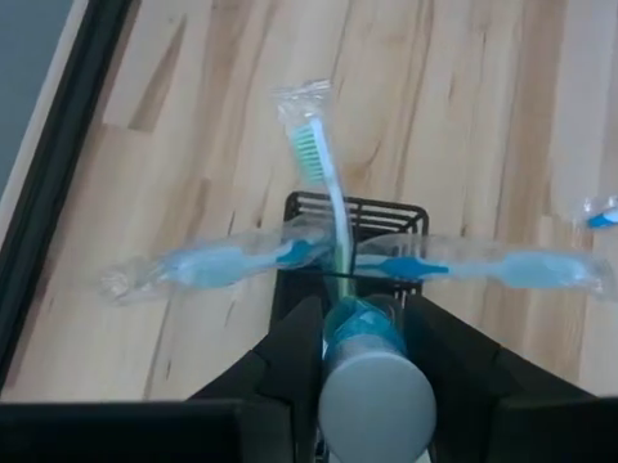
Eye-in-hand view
The depth of the teal tube at (362, 328) is nine centimetres.
Pixel (587, 387) sits thirty centimetres from the camera.
When pixel (556, 371) and pixel (497, 359) are compared by distance to the camera, the closer is pixel (497, 359).
Pixel (95, 226) sits thirty-one centimetres from the camera.
Pixel (9, 239) appears at a camera distance of twenty-nine centimetres.
